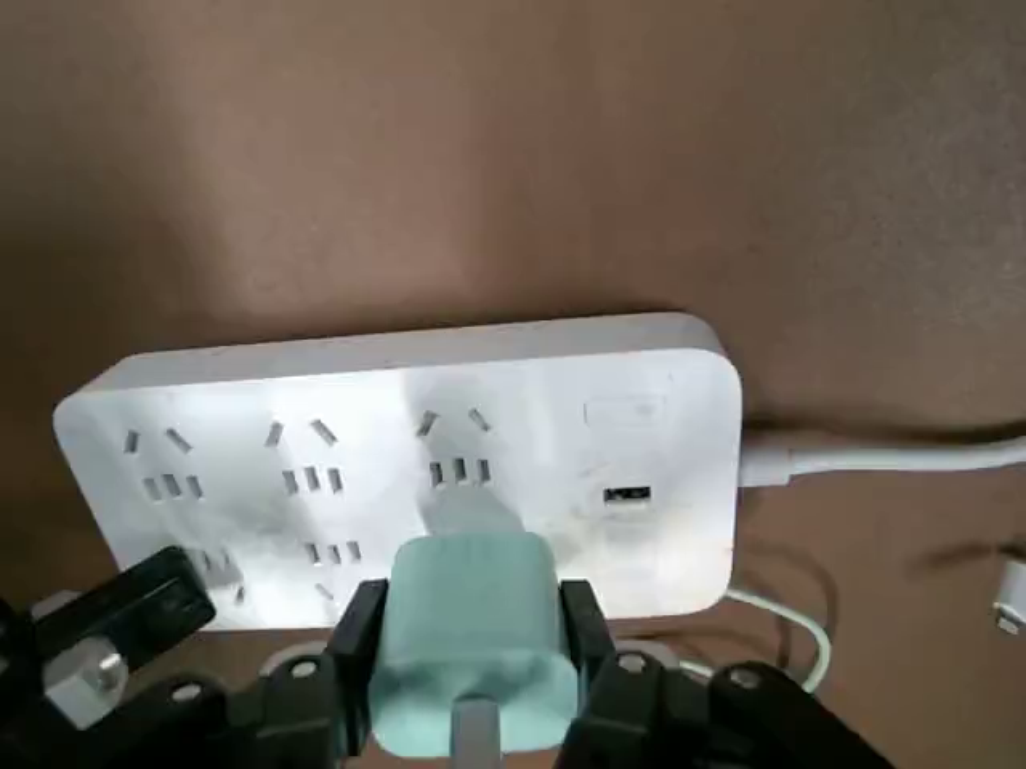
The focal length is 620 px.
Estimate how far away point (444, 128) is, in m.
0.155
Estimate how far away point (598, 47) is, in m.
0.146
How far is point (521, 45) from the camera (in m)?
0.146
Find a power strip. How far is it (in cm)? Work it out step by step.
Pixel: (290, 460)
Edges: (91, 504), (737, 458)
Span in pixels = √((737 - 91)² + (504 - 458)²) = 648 px
Real span ≈ 18.0 cm
Depth = focal length · real span / span in pixels = 620 · 18.0 / 648 = 17.2 cm
